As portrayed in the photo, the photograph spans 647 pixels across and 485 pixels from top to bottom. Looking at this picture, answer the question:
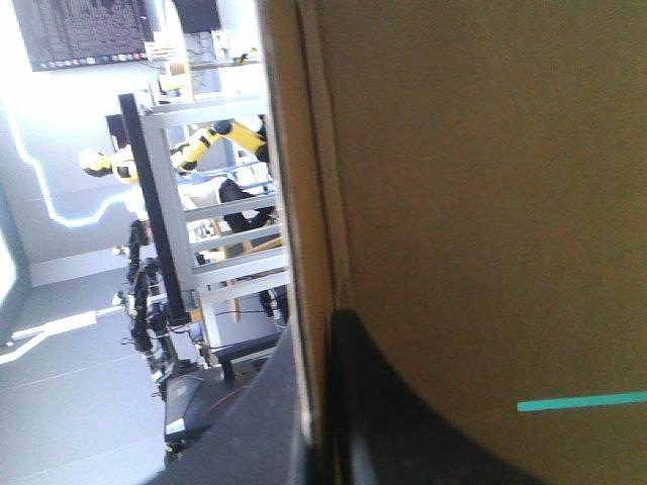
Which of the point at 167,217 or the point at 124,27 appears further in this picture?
the point at 124,27

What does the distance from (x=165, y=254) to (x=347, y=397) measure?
2037 millimetres

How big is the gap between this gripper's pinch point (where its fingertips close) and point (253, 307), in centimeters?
293.3

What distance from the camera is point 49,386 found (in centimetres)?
415.8

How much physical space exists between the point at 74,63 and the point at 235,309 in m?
3.625

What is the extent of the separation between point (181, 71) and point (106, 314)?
5.743ft

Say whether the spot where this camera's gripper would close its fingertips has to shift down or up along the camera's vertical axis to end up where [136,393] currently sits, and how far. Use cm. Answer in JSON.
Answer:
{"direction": "down", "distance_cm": 138.6}

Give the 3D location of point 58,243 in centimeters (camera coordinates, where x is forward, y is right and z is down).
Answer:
(554.1, -287.5, 28.2)

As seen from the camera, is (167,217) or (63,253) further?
(63,253)

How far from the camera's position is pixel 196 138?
3.411 metres

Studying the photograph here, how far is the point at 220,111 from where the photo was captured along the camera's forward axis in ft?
6.833

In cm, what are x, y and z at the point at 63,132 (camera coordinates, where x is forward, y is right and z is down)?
(522.1, -265.5, -87.6)

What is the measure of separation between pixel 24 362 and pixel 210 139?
2.798 metres

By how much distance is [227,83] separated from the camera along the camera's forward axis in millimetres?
5162

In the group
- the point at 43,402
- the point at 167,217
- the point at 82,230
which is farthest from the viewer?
the point at 82,230

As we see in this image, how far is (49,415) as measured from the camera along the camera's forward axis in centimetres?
386.0

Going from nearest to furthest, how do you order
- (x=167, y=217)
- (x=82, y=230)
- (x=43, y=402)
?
(x=167, y=217) → (x=43, y=402) → (x=82, y=230)

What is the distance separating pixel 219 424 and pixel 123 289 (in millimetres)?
2489

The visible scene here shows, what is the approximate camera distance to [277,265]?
7.571ft

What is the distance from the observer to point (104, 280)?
223.16 inches

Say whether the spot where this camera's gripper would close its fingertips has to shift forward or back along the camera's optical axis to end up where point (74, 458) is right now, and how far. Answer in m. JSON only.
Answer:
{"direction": "forward", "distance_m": 3.381}

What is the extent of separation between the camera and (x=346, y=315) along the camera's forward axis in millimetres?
112

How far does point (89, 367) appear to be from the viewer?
172.08 inches

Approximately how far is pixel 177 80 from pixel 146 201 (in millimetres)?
1743

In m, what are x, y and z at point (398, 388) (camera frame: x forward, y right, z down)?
(0.082, 0.013, 0.028)

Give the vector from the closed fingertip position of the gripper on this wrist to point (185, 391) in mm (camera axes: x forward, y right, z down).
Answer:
(1557, -450, 551)
